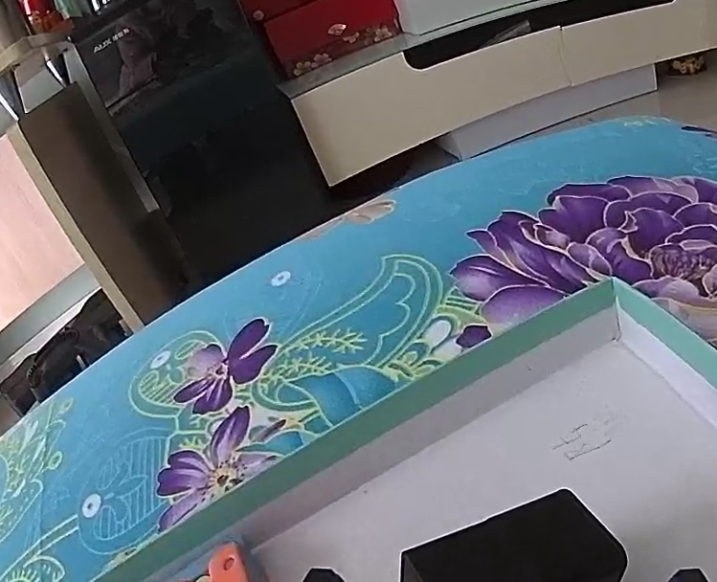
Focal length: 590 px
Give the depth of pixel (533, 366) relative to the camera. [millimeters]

Around 223 millimeters

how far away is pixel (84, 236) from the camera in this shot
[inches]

Around 35.9 inches

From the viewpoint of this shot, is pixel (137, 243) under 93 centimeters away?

No

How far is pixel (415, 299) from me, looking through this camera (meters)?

Around 0.301 meters

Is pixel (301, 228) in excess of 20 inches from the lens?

Yes

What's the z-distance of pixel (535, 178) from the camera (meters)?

Around 0.354 meters

